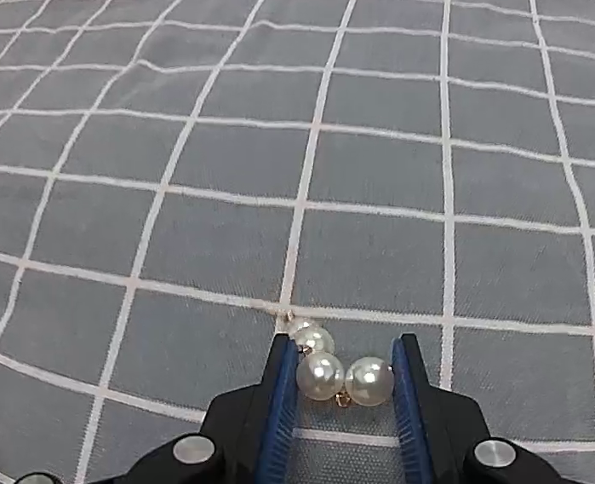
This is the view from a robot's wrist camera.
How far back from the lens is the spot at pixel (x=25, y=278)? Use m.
~0.171 meters
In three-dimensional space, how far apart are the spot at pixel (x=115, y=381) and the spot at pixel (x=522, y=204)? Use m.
~0.146 meters
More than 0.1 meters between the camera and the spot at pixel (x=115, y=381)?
yes
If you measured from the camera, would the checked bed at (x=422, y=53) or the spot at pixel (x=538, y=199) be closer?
the spot at pixel (x=538, y=199)
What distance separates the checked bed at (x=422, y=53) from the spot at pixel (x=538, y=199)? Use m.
~0.092 meters
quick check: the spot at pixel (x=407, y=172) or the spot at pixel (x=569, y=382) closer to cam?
the spot at pixel (x=569, y=382)
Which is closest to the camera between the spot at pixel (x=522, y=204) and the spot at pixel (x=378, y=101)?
the spot at pixel (x=522, y=204)
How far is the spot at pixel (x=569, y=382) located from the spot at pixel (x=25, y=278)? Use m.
~0.183 meters
